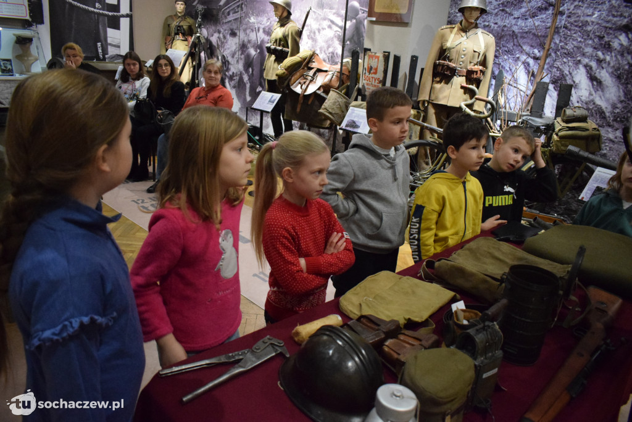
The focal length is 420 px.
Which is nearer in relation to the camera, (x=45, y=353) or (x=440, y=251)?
(x=45, y=353)

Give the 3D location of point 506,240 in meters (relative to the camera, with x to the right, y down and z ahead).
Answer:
(1.02, 0.16, 2.25)

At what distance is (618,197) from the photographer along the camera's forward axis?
92.9 inches

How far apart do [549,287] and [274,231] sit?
93cm

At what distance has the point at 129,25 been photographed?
9609 mm

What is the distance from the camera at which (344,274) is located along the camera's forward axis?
7.83 feet

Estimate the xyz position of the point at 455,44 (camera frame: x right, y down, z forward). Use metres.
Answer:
(1.70, -2.02, 5.11)

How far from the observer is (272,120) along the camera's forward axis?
23.6 feet

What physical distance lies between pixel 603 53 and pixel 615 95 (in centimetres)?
51

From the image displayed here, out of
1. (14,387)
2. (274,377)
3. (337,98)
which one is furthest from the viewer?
(337,98)

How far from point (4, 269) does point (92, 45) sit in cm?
997

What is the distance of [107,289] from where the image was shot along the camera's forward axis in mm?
897

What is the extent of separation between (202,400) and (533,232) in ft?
6.46

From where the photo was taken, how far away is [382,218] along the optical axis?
221 centimetres

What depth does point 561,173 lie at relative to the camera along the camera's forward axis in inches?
205

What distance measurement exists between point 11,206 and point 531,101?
5743 mm

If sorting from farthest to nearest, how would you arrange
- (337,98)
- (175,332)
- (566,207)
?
(566,207), (337,98), (175,332)

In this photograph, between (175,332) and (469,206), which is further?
(469,206)

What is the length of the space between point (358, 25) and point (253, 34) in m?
2.80

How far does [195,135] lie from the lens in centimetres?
132

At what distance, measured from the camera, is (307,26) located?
274 inches

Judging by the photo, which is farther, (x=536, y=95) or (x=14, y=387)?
(x=536, y=95)

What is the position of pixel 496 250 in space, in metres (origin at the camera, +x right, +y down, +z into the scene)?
(0.81, 0.18, 1.88)
